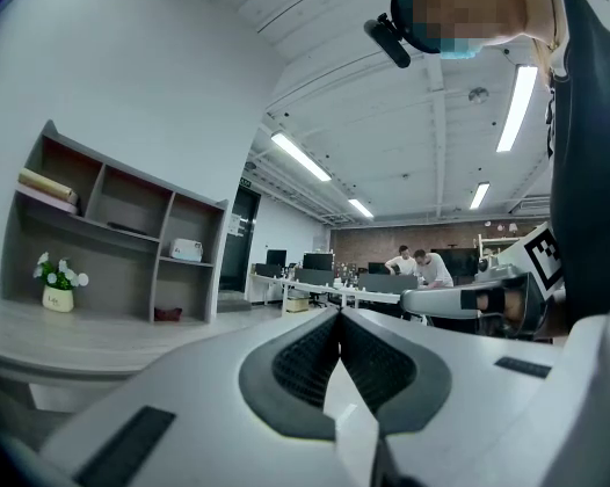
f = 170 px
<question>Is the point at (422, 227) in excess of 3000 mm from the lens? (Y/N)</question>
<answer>Y</answer>
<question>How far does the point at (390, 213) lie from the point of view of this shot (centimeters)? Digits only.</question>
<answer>478.5</answer>
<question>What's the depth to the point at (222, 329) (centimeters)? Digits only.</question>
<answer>75.4</answer>
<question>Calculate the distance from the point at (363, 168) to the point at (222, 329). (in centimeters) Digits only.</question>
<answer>316.2</answer>
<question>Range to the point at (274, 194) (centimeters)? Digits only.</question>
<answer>429.9</answer>
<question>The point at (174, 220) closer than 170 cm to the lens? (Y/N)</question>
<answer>Y</answer>
